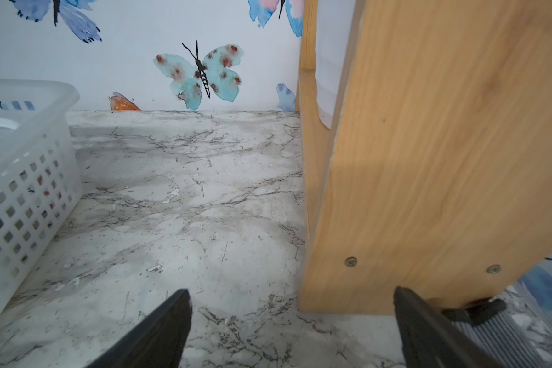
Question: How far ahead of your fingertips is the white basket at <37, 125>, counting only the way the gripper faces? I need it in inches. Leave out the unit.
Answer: 3.6

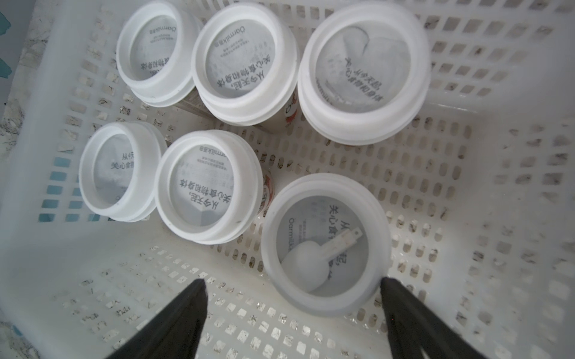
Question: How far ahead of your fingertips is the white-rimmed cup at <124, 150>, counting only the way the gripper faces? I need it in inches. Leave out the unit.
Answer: 3.0

